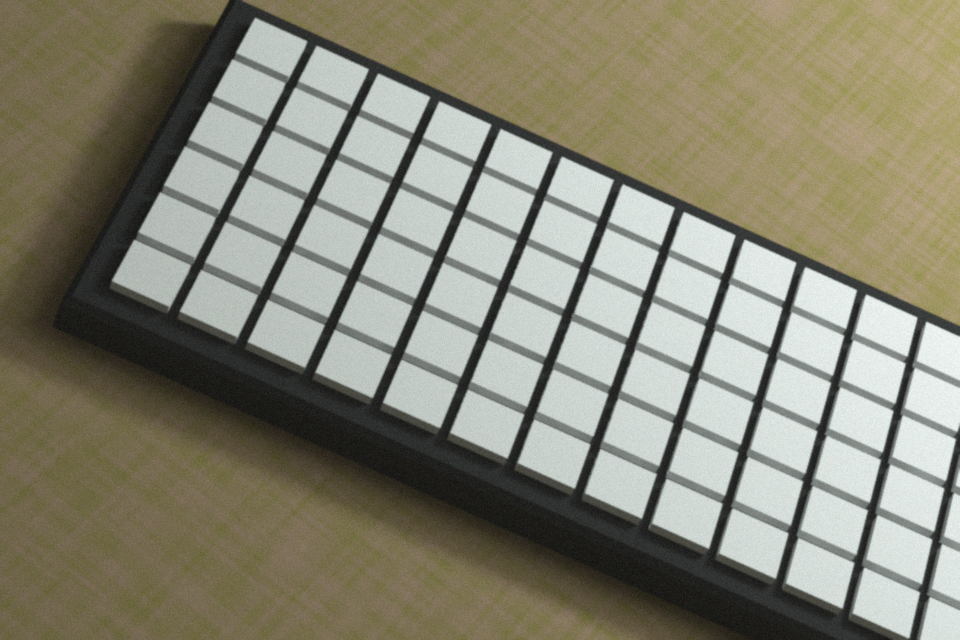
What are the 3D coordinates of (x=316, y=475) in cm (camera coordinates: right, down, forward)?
(-4.2, 4.0, 74.4)

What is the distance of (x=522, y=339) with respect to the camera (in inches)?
30.41

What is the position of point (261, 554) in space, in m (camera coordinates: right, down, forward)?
(-0.055, 0.059, 0.724)

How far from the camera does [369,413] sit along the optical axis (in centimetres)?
74.4

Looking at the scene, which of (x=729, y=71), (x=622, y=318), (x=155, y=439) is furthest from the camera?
(x=729, y=71)

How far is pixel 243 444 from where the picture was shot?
74.3 cm

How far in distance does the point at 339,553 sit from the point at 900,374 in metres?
0.177

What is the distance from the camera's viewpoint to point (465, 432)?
746 mm

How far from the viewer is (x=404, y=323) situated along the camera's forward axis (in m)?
0.763

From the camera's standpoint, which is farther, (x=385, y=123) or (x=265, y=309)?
(x=385, y=123)

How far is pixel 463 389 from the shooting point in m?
0.759

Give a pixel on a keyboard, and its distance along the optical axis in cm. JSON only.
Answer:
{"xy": [537, 341], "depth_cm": 77.4}

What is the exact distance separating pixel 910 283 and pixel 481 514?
7.01 inches

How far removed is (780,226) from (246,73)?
0.549ft

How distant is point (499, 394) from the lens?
75.8cm

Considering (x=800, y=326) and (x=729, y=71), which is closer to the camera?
(x=800, y=326)

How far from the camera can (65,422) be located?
28.75 inches

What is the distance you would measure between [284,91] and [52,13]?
7.1 cm
